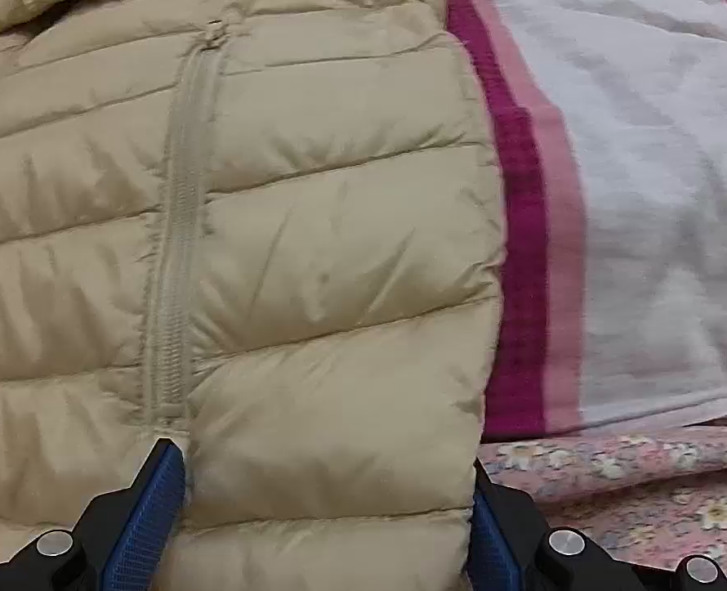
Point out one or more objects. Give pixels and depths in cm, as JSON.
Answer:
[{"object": "pink patterned sheet", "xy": [683, 504], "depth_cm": 12.7}]

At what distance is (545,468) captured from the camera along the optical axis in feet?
0.436

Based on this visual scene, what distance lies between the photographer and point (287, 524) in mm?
99

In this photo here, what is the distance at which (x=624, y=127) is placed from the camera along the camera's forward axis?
16.4 cm

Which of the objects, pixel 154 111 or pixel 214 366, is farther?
pixel 154 111

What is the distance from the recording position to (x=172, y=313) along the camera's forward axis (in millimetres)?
122

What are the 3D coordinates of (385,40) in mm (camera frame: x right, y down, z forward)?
(10, -90, 159)

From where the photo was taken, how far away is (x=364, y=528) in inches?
3.72

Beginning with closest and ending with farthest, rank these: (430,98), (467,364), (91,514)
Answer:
1. (91,514)
2. (467,364)
3. (430,98)

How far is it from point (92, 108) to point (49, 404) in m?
0.103

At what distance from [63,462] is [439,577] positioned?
9.8cm

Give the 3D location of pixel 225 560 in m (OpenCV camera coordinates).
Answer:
(-0.030, 0.058, 0.096)

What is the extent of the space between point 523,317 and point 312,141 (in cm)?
8.1

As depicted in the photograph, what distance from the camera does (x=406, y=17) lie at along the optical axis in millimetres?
170

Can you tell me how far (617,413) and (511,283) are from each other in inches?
2.15

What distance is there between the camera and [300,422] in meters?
0.107

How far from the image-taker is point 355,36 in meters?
0.161

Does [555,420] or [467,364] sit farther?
[555,420]
